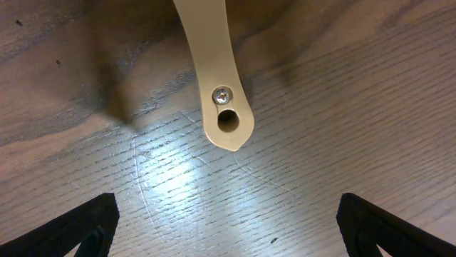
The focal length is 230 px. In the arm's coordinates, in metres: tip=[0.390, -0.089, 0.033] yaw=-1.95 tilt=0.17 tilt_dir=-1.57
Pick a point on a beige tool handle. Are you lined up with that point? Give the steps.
Beige tool handle: pixel (229, 122)
Going straight down, the gripper lands at: (214, 160)
Offset right in the image ≈ 0.006 m
Offset up in the image ≈ 0.028 m
Image right, in the arm's axes = (cos(yaw), sin(yaw)) = (cos(-1.95), sin(-1.95)) = (-0.370, -0.929)
Image up, in the arm's axes = (-sin(yaw), cos(yaw)) = (0.929, -0.370)
Move = offset right * image right + offset up * image up = 0.006 * (-0.370, -0.929) + 0.028 * (0.929, -0.370) = (0.024, -0.016) m
Target = tip + move = (0.390, -0.089) + (0.024, -0.016) = (0.414, -0.105) m
Distance to move = sqrt(0.024^2 + (-0.016)^2) = 0.029 m
Lined up (within 0.02 m)? 0.029 >= 0.02, so no
